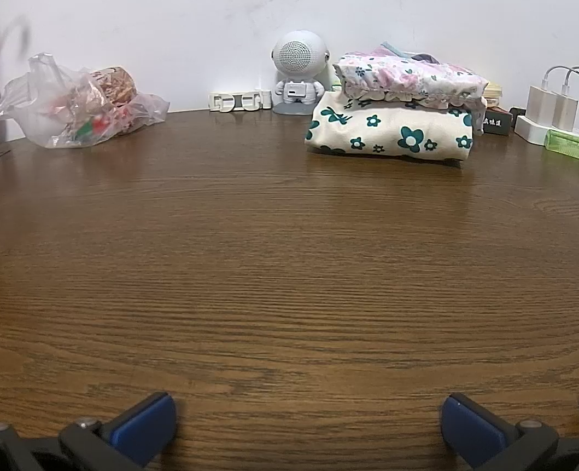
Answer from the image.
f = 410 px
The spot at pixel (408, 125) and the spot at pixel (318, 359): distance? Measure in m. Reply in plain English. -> In the real scene, the spot at pixel (408, 125) and the spot at pixel (318, 359) are separated by 0.280 m, point to point.
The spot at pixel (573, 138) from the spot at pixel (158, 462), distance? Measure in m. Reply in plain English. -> The distance from the spot at pixel (573, 138) to the spot at pixel (158, 462) is 0.638 m.
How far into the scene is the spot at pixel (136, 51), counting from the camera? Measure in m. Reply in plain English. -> Measured from the camera, the spot at pixel (136, 51) is 0.630 m away.
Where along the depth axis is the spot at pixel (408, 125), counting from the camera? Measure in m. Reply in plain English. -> Along the camera's viewing axis, the spot at pixel (408, 125) is 0.374 m out.
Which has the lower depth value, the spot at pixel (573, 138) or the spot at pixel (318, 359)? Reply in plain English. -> Looking at the spot at pixel (573, 138) and the spot at pixel (318, 359), what sits nearer the lens is the spot at pixel (318, 359).
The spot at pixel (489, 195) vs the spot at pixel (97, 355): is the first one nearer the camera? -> no
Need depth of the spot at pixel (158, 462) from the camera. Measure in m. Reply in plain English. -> Seen from the camera, the spot at pixel (158, 462) lies at a depth of 0.126 m.
